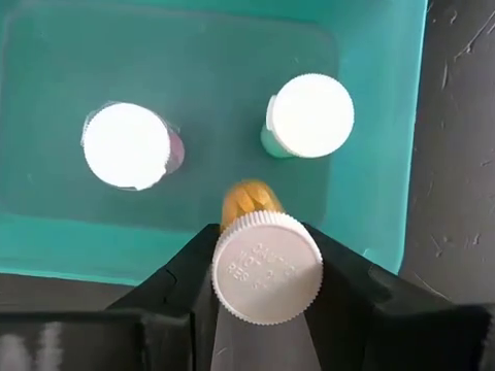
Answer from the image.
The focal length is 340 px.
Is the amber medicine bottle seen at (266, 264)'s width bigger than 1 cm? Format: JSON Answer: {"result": true}
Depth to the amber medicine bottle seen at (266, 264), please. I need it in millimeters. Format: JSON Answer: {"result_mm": 73}
